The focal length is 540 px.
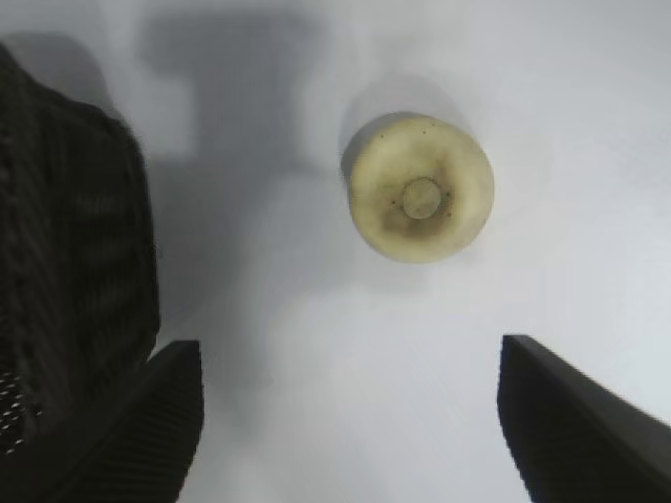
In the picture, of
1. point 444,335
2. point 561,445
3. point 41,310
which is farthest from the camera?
point 444,335

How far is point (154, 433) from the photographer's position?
0.317 feet

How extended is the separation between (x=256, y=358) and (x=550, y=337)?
0.144 m

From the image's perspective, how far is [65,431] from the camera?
8.3 centimetres

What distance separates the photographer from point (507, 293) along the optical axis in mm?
248

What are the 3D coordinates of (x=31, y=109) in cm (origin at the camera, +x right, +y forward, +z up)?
(-10.6, 18.8, 4.5)

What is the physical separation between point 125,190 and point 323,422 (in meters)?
0.150

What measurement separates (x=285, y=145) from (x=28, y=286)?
0.132 metres

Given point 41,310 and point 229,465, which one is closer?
point 41,310

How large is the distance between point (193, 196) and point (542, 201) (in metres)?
0.175

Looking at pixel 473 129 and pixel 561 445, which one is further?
pixel 473 129

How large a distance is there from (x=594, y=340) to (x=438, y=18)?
0.526 feet

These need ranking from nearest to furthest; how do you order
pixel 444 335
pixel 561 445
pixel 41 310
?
pixel 561 445 < pixel 41 310 < pixel 444 335

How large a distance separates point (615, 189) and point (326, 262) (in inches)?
5.29

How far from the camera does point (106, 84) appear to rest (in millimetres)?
294

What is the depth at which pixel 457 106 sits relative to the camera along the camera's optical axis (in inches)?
9.69

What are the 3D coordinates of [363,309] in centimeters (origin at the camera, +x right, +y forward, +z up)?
(1.2, 26.5, -3.4)

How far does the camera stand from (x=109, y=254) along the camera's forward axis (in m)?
0.234

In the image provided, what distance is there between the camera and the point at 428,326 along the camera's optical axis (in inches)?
10.15

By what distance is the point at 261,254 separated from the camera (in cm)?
27.6

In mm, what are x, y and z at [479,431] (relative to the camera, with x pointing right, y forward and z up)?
(66, 254, -90)

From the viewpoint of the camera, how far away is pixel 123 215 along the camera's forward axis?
25.0cm
